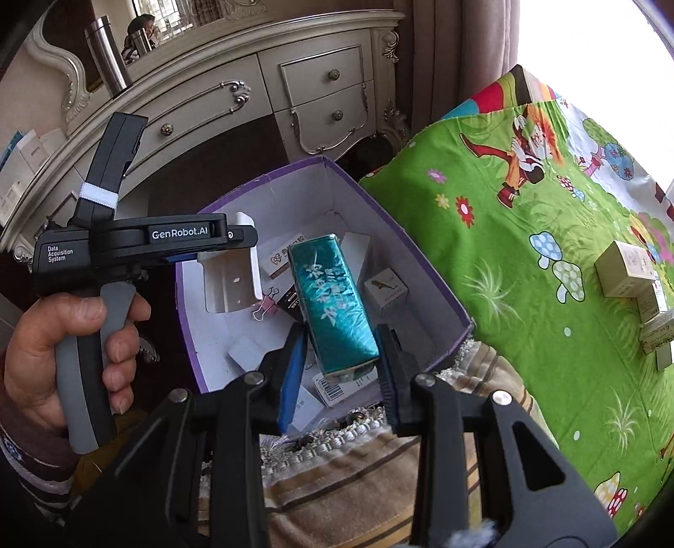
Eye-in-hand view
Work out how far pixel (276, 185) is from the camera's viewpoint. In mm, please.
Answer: around 358 millimeters
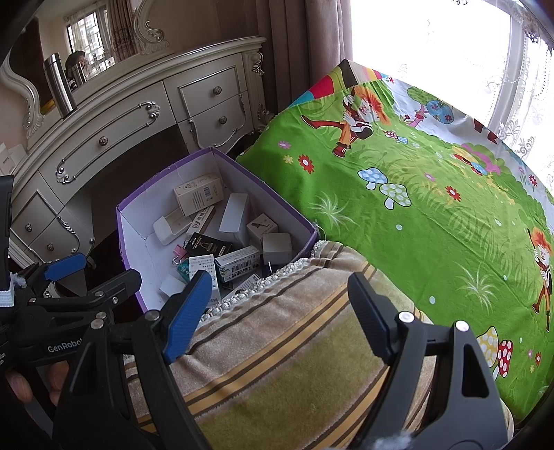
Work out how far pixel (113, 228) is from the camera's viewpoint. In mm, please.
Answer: around 937 millimeters
